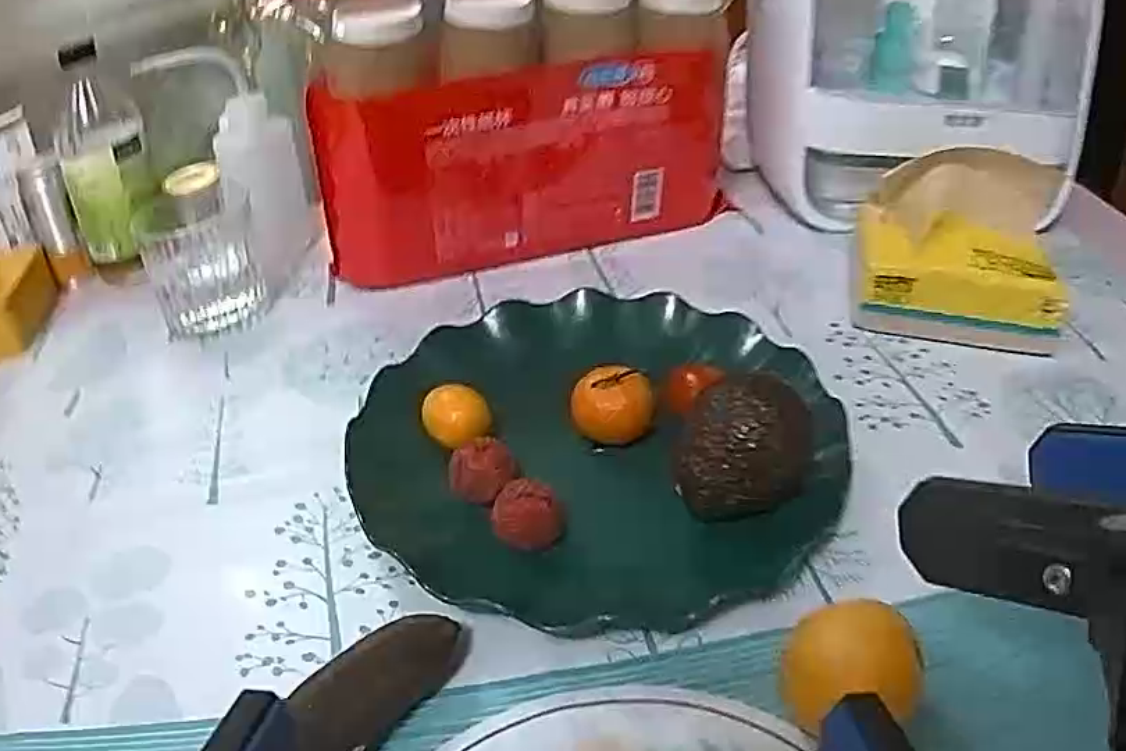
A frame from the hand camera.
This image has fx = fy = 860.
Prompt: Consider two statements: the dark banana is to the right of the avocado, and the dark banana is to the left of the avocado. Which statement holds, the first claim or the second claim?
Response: the second claim

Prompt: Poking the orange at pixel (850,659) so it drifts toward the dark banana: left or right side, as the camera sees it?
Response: right

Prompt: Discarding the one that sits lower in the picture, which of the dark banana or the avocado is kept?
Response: the avocado

